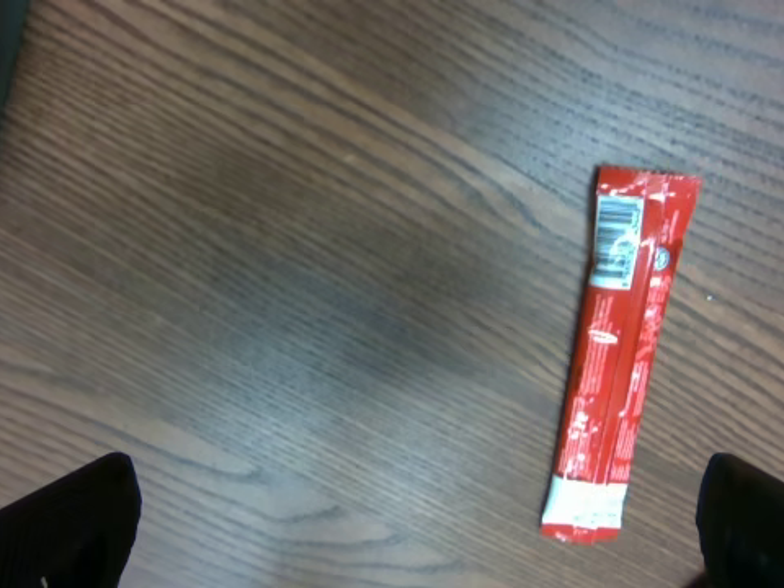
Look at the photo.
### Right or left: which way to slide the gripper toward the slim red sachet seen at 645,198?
Right.

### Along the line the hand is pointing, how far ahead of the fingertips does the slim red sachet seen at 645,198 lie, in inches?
4 inches.

